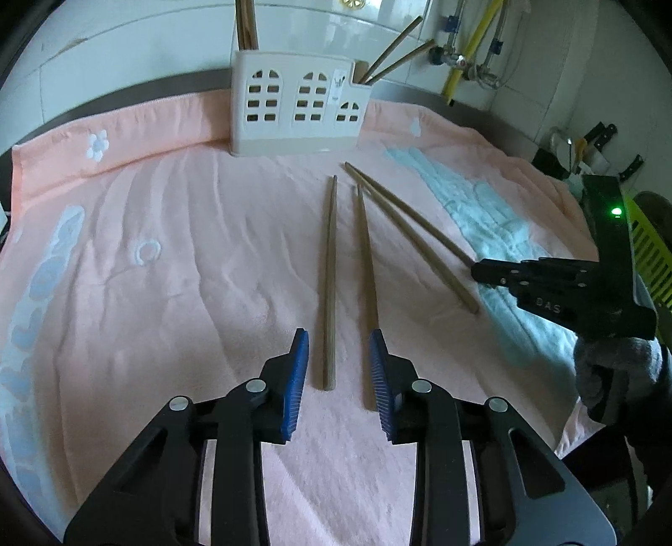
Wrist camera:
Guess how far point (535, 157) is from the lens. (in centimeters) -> 45.6
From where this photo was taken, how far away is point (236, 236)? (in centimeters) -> 20.1
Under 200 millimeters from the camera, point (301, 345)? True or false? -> True
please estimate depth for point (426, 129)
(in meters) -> 0.466
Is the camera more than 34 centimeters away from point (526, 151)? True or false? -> True
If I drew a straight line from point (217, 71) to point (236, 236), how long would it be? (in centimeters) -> 27.6
